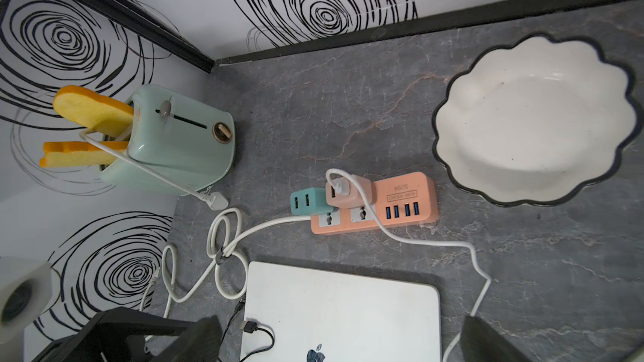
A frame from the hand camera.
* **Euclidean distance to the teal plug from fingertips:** 20.0 centimetres
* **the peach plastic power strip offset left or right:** 6.7 centimetres right
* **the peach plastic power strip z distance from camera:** 27.3 centimetres
